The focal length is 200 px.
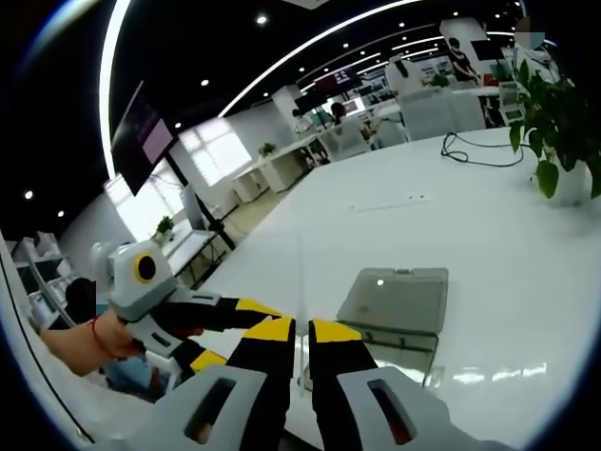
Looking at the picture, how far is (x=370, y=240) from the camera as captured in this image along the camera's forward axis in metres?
0.461

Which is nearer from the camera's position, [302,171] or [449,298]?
[449,298]

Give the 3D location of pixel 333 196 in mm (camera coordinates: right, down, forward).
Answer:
(129, -115, 782)

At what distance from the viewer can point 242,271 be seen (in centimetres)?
64.7

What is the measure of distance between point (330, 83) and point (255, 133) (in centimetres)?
425.4

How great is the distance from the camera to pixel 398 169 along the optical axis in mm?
694

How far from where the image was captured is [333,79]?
83.95 inches

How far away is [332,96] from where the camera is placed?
233.2cm

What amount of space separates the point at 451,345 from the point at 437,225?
0.271m

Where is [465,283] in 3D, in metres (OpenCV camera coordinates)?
(0.270, 0.093, 0.237)

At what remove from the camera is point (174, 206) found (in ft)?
14.013

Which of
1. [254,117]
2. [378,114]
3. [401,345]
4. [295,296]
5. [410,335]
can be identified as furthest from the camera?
[254,117]

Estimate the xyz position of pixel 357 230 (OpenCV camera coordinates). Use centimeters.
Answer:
(15.1, 1.4, 52.2)

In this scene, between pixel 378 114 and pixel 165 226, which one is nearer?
pixel 378 114

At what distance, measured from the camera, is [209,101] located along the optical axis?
13.510 feet

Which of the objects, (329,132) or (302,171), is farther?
(302,171)

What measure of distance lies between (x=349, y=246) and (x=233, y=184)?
499.6 cm

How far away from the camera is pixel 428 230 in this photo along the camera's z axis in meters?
0.379

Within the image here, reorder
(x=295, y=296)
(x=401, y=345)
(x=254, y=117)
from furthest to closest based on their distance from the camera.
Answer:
(x=254, y=117), (x=295, y=296), (x=401, y=345)

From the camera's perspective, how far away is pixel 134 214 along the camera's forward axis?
3.577m

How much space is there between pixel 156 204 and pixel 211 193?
60.02 inches

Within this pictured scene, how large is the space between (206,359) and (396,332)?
22.9 cm

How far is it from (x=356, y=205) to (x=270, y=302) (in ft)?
1.313
